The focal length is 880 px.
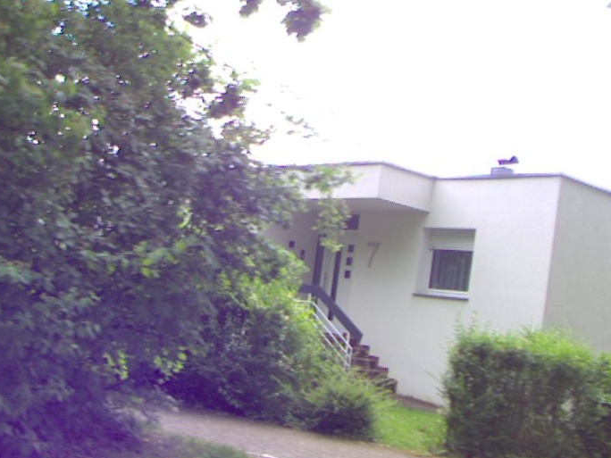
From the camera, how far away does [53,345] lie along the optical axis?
5.56m

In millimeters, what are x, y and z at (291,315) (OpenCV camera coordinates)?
(-197, 1086, 11490)

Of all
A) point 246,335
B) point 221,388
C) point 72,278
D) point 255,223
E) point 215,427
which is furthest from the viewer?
point 246,335

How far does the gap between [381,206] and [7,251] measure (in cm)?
1237

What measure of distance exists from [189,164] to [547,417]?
5.36 meters

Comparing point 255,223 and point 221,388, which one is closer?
point 255,223

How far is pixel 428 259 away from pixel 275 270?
9676 millimetres

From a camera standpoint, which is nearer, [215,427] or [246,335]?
[215,427]

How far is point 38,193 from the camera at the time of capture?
18.3ft

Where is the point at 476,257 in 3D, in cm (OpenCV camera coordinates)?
(296, 52, 1632)

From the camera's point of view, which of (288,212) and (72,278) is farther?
(288,212)

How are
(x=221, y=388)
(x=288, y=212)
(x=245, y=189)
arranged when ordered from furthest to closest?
(x=221, y=388) → (x=288, y=212) → (x=245, y=189)

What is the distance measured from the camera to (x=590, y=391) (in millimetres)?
10934

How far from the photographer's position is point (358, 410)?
1032cm

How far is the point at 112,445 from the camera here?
23.7ft

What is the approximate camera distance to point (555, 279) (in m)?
15.4

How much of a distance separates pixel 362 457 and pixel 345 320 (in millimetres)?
7538

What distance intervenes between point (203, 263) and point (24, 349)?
1.94 meters

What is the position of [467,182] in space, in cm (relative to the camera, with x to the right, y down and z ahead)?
(286, -78, 1674)

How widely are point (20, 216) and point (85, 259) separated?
1.15m

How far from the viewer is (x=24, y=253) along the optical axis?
5411mm

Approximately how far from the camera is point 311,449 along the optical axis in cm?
912

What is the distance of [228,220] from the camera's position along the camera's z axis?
865 centimetres
